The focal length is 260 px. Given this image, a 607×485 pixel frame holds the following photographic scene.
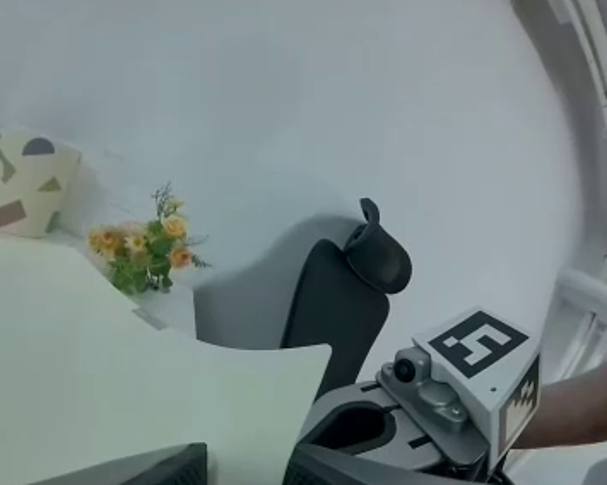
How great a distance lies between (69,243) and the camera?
0.40 m

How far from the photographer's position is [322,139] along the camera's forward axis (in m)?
0.68

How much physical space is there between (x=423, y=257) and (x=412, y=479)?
2.999 ft

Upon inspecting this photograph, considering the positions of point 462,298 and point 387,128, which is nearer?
point 387,128

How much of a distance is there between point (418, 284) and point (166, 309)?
81.2cm

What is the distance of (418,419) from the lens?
15.5 centimetres

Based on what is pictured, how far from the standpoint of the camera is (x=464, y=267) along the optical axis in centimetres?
99.6

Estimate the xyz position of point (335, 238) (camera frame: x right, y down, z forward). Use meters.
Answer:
(0.090, -0.013, 0.742)

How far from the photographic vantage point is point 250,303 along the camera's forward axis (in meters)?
0.66

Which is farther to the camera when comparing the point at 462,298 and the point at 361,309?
the point at 462,298

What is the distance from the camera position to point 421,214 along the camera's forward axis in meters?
0.85

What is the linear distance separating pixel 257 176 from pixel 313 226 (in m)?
0.20

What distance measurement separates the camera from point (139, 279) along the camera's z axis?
0.38m

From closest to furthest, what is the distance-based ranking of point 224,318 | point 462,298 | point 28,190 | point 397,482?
1. point 397,482
2. point 28,190
3. point 224,318
4. point 462,298

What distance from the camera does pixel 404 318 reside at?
0.89 meters

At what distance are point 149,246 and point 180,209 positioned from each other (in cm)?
19.5

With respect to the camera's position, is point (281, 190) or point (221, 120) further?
point (281, 190)

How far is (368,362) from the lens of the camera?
860mm

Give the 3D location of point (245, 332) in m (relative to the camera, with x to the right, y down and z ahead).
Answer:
(-0.157, 0.245, 0.667)

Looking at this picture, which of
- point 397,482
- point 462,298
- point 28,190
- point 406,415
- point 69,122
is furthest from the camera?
point 462,298

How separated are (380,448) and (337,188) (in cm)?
64.6

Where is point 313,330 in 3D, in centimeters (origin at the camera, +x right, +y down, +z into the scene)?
(2.7, 19.3, 55.5)

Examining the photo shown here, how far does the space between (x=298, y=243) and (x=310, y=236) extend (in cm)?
3.8
